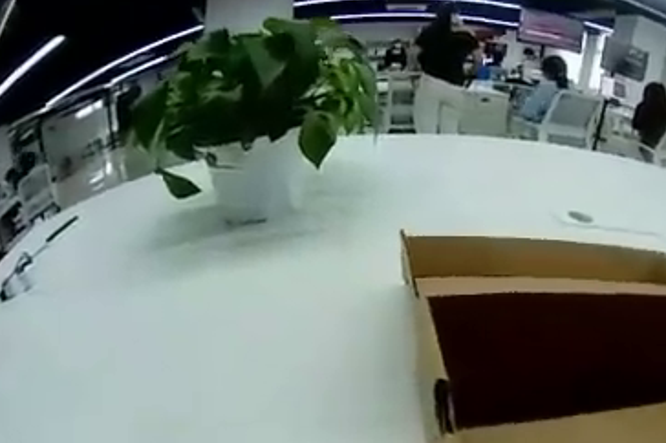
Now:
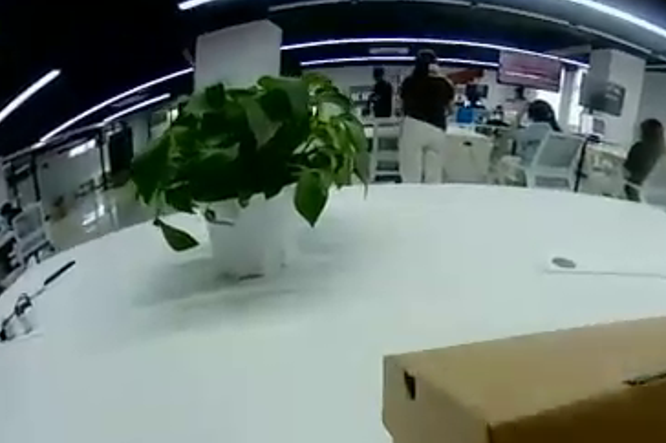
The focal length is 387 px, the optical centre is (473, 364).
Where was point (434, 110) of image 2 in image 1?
[451, 67]
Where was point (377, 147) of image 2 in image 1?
[392, 101]
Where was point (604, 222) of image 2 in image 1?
[618, 180]
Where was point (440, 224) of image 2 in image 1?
[452, 172]
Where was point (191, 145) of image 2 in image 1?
[192, 89]
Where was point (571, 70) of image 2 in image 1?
[594, 33]
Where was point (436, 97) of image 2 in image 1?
[454, 52]
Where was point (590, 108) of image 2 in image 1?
[611, 72]
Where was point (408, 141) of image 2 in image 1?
[424, 96]
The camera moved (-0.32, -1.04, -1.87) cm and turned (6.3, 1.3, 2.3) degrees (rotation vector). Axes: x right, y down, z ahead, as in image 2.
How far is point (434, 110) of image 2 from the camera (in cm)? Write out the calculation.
Match in image 1: (451, 67)
Lens distortion: too large to triangulate
Depth by eye: about 226.2 cm
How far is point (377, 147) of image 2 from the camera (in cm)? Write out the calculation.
Match in image 1: (392, 101)
Lens distortion: too large to triangulate
Depth by eye: about 261.3 cm
